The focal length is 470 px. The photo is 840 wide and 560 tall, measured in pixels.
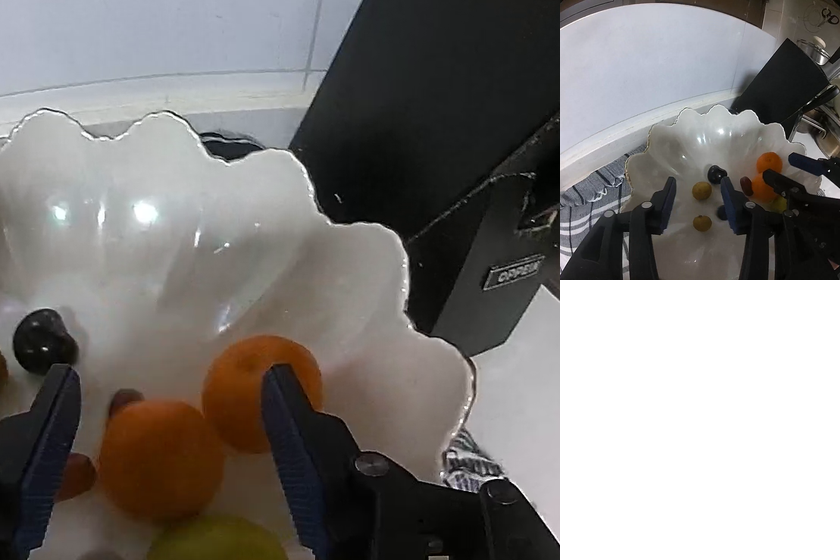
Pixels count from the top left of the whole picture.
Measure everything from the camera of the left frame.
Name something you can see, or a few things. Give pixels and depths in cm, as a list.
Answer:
- orange (163, 459): 13.9 cm
- white scalloped bowl (90, 183): 21.2 cm
- dark plum (41, 328): 17.5 cm
- black knife block (504, 106): 13.4 cm

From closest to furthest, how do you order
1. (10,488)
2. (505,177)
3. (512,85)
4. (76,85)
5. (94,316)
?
1. (10,488)
2. (512,85)
3. (505,177)
4. (94,316)
5. (76,85)

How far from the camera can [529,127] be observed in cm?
12.6

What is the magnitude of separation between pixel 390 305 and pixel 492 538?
4.79 inches

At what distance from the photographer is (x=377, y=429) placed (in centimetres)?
17.0

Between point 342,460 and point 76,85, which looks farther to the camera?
point 76,85

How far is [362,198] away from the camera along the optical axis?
0.223 meters

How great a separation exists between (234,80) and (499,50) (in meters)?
0.192

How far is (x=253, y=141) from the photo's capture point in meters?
0.283

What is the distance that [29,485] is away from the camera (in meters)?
0.069

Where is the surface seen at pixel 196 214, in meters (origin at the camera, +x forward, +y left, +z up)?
(0.219, 0.040, 0.031)

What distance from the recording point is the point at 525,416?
0.234 meters

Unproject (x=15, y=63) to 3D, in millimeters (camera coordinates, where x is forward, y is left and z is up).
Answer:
(213, 145, 124)

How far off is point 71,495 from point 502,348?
0.241 metres

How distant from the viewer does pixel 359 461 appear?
0.087 meters

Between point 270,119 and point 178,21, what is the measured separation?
88 mm

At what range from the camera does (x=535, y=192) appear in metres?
0.163

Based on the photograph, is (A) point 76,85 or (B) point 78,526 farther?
(A) point 76,85
